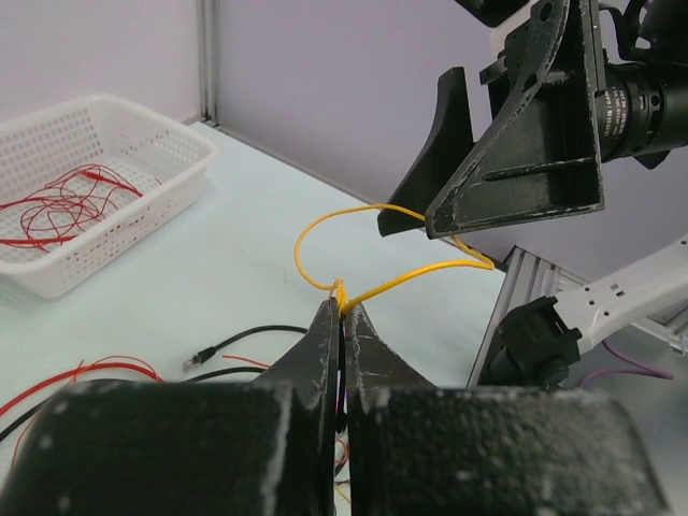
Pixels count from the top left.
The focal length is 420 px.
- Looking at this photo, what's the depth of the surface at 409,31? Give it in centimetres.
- approximately 67.4 cm
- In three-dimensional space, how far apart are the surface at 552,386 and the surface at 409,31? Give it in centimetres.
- approximately 56.7 cm
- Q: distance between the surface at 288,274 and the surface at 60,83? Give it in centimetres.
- approximately 46.0 cm
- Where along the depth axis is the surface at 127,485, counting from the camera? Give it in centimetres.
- approximately 3.0 cm
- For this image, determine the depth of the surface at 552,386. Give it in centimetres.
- approximately 47.6 cm
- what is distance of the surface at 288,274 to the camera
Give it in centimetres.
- approximately 64.4 cm
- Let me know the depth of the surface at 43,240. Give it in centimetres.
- approximately 50.3 cm
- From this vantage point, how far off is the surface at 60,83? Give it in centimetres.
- approximately 64.1 cm
